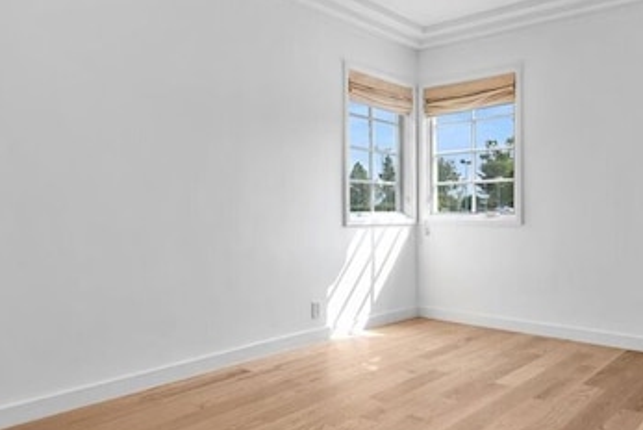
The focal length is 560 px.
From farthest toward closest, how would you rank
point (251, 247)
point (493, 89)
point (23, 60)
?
1. point (493, 89)
2. point (251, 247)
3. point (23, 60)

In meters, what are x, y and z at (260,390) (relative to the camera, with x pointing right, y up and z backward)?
(-0.34, -0.99, -3.26)

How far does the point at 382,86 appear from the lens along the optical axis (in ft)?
16.2

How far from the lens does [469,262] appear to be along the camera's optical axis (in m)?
4.93

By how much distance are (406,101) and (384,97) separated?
328 mm

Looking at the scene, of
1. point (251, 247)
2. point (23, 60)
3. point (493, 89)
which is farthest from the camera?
point (493, 89)

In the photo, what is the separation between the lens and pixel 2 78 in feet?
9.03

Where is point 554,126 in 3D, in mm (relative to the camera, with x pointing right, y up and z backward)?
(1879, 708, -4387)

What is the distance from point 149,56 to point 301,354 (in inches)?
86.5

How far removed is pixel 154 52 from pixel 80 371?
5.96 feet

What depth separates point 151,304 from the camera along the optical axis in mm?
3352

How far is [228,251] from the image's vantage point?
12.3 ft

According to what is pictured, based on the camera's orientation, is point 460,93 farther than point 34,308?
Yes

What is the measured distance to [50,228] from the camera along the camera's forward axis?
2930mm

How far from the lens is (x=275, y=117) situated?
4.05m

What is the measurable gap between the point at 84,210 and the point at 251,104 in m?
1.35

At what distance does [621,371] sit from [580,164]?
1596mm

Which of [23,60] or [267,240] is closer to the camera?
[23,60]

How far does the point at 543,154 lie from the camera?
446 centimetres

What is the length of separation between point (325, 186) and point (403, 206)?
3.86 ft

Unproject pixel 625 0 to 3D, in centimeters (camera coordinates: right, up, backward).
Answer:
(223, 157, -394)

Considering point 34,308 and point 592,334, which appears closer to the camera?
point 34,308

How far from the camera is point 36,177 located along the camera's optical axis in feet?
9.44
